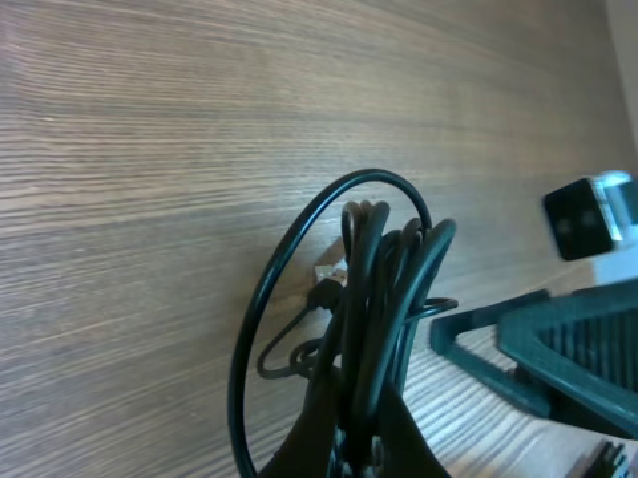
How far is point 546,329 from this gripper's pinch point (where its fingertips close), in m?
0.098

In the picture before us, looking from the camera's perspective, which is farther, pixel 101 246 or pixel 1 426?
pixel 101 246

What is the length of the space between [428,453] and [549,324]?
12.0cm

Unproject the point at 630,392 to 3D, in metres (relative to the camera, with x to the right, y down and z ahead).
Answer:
(0.114, 0.056, 0.146)

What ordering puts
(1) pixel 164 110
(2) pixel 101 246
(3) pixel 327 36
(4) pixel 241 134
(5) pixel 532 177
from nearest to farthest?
(2) pixel 101 246 → (1) pixel 164 110 → (4) pixel 241 134 → (3) pixel 327 36 → (5) pixel 532 177

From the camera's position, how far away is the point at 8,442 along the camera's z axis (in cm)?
18.2

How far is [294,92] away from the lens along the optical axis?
0.952ft

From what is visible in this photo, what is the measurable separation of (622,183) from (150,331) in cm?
24.4

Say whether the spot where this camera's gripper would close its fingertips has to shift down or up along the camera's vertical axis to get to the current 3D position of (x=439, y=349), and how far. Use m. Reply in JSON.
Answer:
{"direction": "down", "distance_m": 0.020}

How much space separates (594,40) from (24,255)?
83.6 cm

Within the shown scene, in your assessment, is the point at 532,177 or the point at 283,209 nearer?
the point at 283,209

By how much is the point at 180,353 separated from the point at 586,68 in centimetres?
71.6

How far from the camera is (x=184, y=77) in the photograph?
24.7 centimetres

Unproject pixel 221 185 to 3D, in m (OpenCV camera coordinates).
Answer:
(-0.054, -0.030, 0.250)

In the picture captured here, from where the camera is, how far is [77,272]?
0.668 ft

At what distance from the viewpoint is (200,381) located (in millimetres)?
227

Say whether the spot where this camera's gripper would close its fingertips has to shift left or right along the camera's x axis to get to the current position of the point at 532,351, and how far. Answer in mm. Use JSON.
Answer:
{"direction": "right", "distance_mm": 70}

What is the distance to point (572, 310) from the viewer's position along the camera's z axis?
0.156 m

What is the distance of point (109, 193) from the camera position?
216 millimetres

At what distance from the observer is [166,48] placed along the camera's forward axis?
0.243 meters

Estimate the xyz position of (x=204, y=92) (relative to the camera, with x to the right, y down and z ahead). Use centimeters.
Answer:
(-6.5, -8.4, 25.2)

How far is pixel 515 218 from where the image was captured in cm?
44.0

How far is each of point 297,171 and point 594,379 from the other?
20.0 centimetres

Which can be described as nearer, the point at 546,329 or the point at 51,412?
the point at 546,329

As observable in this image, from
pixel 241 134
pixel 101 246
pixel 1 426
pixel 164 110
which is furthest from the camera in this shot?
pixel 241 134

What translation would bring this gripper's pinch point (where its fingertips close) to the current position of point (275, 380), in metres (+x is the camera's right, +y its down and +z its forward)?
(-0.033, 0.048, 0.158)

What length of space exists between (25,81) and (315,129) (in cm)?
15.8
